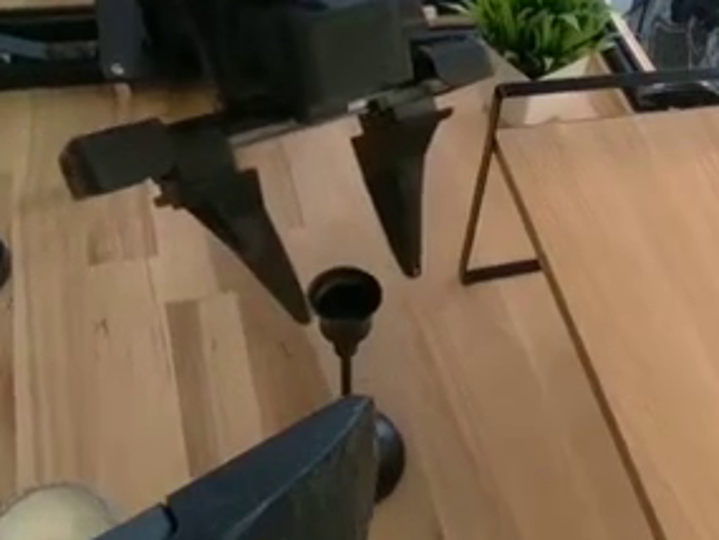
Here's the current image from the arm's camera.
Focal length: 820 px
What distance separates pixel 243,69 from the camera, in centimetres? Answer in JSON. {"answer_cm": 33.6}
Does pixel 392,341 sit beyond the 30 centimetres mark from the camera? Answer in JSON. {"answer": true}
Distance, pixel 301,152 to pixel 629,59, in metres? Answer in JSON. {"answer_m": 0.314}
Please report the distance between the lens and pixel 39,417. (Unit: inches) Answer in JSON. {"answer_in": 21.0}
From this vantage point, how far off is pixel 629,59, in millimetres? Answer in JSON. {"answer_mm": 728}
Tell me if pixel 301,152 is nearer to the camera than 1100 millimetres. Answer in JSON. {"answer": true}
